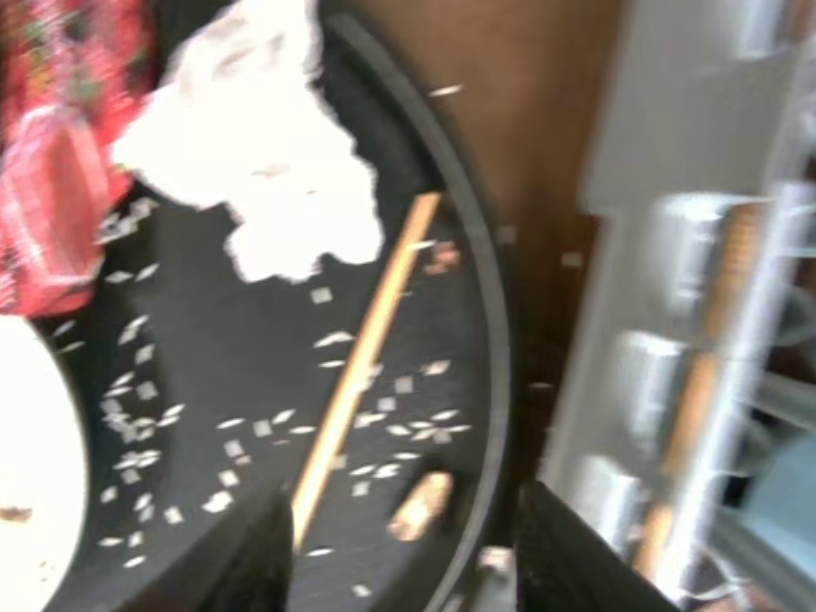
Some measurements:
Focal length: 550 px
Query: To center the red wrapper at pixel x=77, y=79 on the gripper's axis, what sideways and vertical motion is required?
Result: 11.5 cm left, 6.3 cm up
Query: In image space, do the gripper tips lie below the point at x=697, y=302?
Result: yes
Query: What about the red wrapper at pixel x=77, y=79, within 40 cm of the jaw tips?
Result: yes
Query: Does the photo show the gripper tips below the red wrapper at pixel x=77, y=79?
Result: yes
